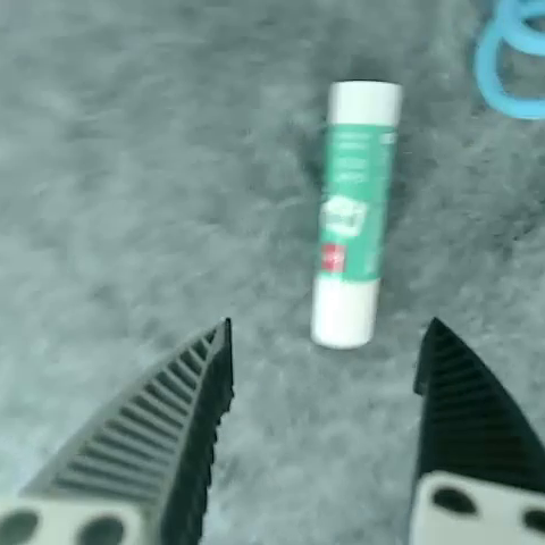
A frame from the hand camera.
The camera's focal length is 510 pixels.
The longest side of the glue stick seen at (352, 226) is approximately 8.3cm.
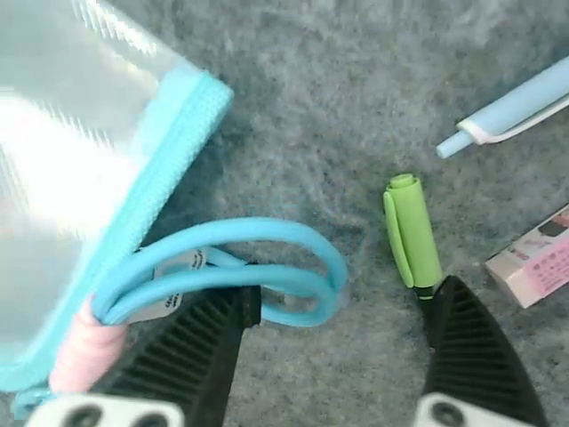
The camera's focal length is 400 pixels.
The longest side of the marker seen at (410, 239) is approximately 4.7cm.
